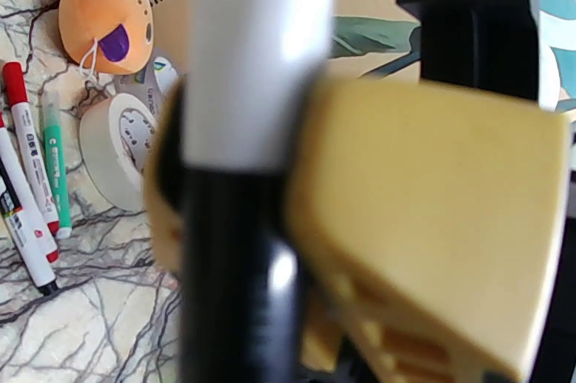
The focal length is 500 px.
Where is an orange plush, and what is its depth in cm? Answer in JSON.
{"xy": [104, 21], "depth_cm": 41.9}
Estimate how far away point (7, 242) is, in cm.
32.8
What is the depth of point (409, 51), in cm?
60.7
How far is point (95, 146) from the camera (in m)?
0.444
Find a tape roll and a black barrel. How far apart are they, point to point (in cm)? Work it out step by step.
Tape roll: at (115, 145), depth: about 44.3 cm
Black barrel: at (230, 329), depth: about 5.0 cm
Offset across the image: about 12.4 cm
Depth offset = 44.3 - 5.0 = 39.3 cm
Total distance = sqrt(offset across the image^2 + depth offset^2) = sqrt(12.4^2 + 39.3^2) = 41.2 cm
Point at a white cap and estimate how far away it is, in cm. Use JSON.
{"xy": [260, 18], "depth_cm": 4.7}
